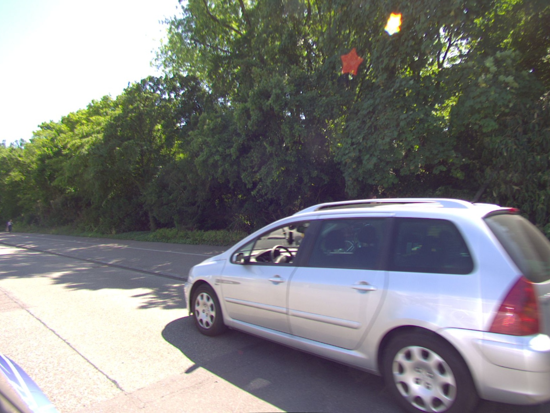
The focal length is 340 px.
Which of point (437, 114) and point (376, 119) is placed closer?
point (437, 114)

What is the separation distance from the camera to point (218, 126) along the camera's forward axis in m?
13.2

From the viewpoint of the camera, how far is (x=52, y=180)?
112 feet

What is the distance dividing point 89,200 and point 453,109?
3229 centimetres

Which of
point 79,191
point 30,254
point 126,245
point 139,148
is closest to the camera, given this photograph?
point 30,254

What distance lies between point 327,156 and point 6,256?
10.7 m

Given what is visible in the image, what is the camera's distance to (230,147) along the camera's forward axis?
13179 mm

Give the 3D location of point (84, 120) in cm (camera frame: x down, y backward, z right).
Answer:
(-646, -2720, -1471)

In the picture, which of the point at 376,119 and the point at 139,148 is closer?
the point at 376,119

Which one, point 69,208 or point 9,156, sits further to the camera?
point 9,156

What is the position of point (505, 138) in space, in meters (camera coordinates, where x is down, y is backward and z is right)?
(-1.47, -7.39, 5.15)

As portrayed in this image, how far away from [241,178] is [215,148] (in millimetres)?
4241

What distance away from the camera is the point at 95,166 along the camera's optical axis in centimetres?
2279

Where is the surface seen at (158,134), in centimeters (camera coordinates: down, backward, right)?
(-542, -2705, -901)

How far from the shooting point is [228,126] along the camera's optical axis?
13320mm

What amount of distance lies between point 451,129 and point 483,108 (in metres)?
0.92

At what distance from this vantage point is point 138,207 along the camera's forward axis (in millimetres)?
24279

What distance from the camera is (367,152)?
9016mm

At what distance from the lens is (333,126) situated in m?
11.4

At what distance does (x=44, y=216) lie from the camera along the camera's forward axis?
131 feet

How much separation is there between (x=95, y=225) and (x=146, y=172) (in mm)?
6009

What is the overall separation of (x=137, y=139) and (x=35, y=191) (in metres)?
31.2

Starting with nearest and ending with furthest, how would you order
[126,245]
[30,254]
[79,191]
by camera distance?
[30,254] < [126,245] < [79,191]
